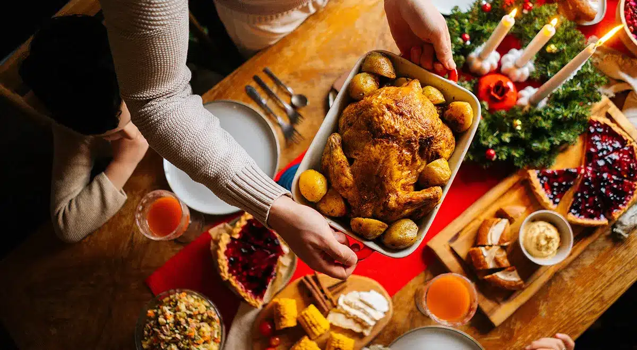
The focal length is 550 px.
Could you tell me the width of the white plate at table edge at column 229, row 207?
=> 26.2 cm
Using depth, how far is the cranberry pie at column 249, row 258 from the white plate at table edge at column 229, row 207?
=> 12.3 cm
